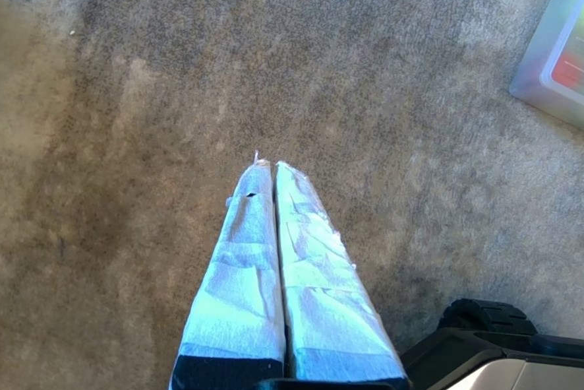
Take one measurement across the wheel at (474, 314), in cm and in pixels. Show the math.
Actual span ≈ 10.4 cm
Edge pixels: (443, 312), (528, 319)
Span in the image = sqrt((528 - 443)^2 + (319 - 312)^2) = 85 px
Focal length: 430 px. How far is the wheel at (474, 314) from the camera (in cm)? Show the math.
Distance = focal length * actual span / span in the image = 430 * 10.4 / 85 = 52.6 cm
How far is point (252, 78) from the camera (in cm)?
57.1
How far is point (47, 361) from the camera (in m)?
0.579
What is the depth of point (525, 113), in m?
0.582
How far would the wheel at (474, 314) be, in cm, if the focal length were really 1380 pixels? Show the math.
Distance = focal length * actual span / span in the image = 1380 * 10.4 / 85 = 168.8 cm
